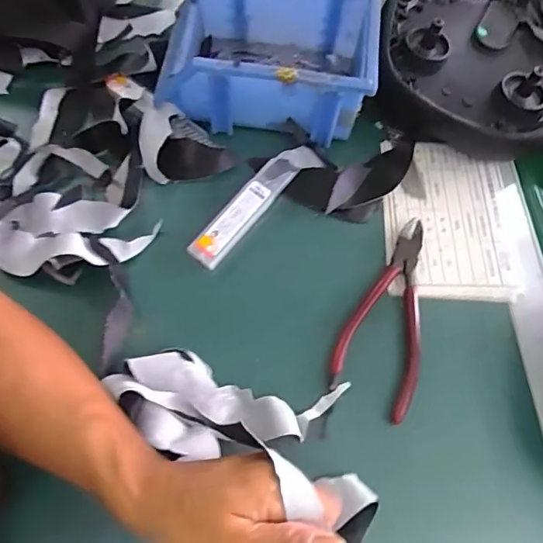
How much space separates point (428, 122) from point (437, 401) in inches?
9.50

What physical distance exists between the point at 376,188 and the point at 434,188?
5.3 cm

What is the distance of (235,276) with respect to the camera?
1.283ft

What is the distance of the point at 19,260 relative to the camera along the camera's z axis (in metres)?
0.363

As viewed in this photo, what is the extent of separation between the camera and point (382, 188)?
41.4cm

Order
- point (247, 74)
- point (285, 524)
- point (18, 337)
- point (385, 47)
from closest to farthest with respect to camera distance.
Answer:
point (285, 524)
point (18, 337)
point (247, 74)
point (385, 47)

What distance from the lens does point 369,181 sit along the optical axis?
419mm

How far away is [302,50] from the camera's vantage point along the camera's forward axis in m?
0.477

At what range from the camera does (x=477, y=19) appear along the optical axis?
1.506 feet

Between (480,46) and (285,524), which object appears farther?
(480,46)

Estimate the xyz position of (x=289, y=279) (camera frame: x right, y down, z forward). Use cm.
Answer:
(1.5, 0.7, 38.8)

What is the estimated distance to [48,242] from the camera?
14.75 inches

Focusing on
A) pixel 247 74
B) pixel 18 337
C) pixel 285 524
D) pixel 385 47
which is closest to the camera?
pixel 285 524

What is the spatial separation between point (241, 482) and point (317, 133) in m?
0.291

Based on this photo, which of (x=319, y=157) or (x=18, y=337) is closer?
(x=18, y=337)

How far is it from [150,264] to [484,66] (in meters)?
0.341

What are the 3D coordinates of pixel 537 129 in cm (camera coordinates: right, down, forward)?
(21.8, -11.7, 39.3)

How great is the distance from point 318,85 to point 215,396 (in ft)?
0.794

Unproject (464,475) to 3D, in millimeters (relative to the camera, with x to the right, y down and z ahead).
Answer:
(155, 165, 387)

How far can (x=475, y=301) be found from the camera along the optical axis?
1.272 ft

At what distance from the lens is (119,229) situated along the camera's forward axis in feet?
1.276
